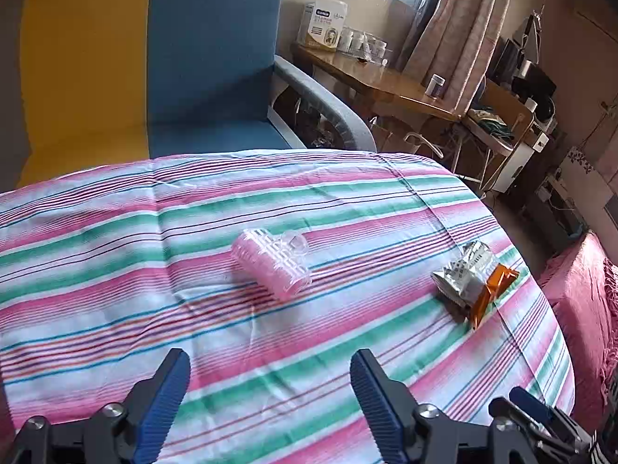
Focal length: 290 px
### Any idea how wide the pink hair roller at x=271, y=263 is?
about 6.9 centimeters

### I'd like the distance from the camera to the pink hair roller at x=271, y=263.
about 22.7 centimeters

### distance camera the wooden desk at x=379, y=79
about 72.3 centimeters

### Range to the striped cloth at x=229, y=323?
about 22.1 centimeters

